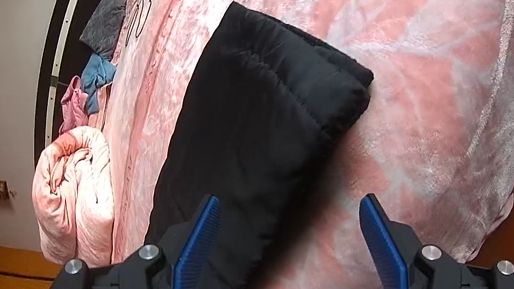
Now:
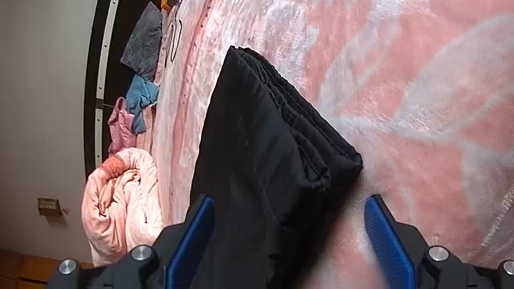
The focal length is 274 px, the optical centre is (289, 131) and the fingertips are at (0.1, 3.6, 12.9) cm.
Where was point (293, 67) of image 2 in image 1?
[299, 15]
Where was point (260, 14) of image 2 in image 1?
out of view
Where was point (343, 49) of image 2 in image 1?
out of view
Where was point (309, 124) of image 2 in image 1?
[326, 49]
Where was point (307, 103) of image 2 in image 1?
[317, 38]
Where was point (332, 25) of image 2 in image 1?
out of view
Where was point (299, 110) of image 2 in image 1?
[313, 40]
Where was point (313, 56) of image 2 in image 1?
[322, 5]
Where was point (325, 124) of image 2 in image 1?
[338, 51]
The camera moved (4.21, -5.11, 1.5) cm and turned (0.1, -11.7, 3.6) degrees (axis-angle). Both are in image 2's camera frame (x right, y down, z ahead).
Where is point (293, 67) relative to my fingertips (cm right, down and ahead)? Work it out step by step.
In image 1: (299, 15)
Lens distortion: too large to triangulate
Depth by eye ≈ 18.6 cm
Right of the camera ≈ 0.3 cm
Down from the camera ≈ -4.5 cm
From the fingertips = (right, down, depth) − fingertips = (0.3, -4.5, 18.6) − (0.1, 3.6, 12.9) = (0.2, -8.1, 5.7) cm
Between the fingers? no
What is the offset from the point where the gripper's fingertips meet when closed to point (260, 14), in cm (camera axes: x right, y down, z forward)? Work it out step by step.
In image 1: out of view, so can't triangulate
Depth by eye ≈ 26.6 cm
Right of the camera ≈ -3.0 cm
Down from the camera ≈ -12.2 cm
From the fingertips = (right, down, depth) − fingertips = (-3.0, -12.2, 26.6) − (0.1, 3.6, 12.9) = (-3.1, -15.8, 13.7) cm
Between the fingers? no
